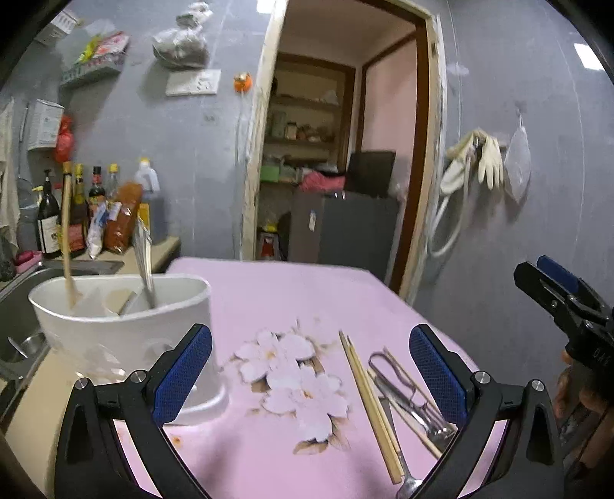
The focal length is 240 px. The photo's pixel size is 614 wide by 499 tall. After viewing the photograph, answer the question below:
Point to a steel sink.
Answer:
(23,303)

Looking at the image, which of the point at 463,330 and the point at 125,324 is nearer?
the point at 125,324

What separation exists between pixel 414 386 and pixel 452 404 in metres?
0.217

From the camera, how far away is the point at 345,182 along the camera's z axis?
1659mm

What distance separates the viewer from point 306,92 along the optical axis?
68.23 inches

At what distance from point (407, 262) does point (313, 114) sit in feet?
5.290

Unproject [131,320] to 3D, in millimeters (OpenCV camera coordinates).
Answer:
(-113, 39, 115)

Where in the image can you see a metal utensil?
(144, 264)

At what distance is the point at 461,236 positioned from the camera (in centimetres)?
83.3

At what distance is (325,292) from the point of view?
44.8 centimetres

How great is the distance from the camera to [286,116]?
1.783 meters

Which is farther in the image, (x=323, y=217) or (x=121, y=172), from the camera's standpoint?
(x=323, y=217)

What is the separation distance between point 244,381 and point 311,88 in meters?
2.254

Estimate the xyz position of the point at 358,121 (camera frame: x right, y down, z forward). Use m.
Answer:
(0.429, -1.163, 1.725)

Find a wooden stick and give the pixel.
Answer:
(66, 230)

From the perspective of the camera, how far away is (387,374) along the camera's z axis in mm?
256

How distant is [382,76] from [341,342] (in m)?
1.865

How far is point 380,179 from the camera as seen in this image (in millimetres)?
1296

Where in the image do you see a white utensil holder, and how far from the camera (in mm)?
(126,326), 114 mm

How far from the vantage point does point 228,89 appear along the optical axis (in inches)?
21.93

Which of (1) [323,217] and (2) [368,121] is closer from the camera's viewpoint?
(1) [323,217]

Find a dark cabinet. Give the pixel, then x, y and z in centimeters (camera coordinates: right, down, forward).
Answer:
(340,227), at (16.9, -16.4, 121.2)

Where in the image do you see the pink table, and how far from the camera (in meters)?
[292,292], 0.430 meters
